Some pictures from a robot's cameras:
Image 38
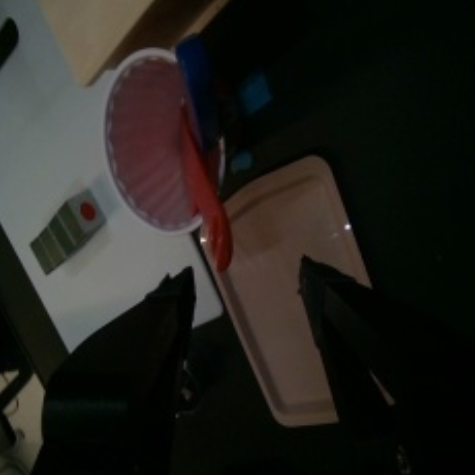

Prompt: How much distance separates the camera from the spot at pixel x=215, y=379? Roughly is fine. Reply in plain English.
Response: I'd estimate 427 mm.

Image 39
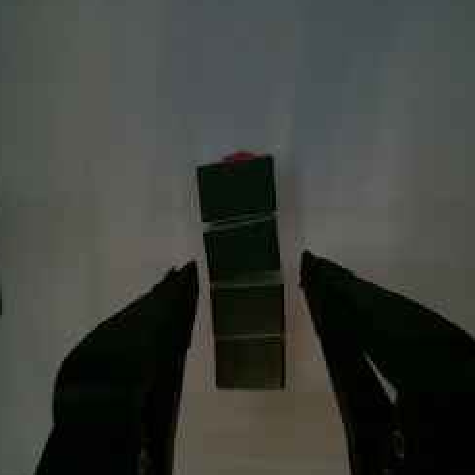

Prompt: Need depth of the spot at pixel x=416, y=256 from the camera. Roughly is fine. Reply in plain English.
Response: I'd say 206 mm.

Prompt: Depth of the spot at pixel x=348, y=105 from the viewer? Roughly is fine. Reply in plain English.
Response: 196 mm.

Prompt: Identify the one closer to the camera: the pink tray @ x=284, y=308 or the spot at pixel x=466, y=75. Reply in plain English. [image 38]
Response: The spot at pixel x=466, y=75 is in front.

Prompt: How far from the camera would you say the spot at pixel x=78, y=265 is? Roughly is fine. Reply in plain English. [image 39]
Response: About 229 mm from the camera.

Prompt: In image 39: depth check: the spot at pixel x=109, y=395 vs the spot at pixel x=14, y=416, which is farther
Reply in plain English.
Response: The spot at pixel x=14, y=416, I'd say.

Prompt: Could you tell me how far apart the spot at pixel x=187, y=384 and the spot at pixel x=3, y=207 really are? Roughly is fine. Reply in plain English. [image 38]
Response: ~334 mm

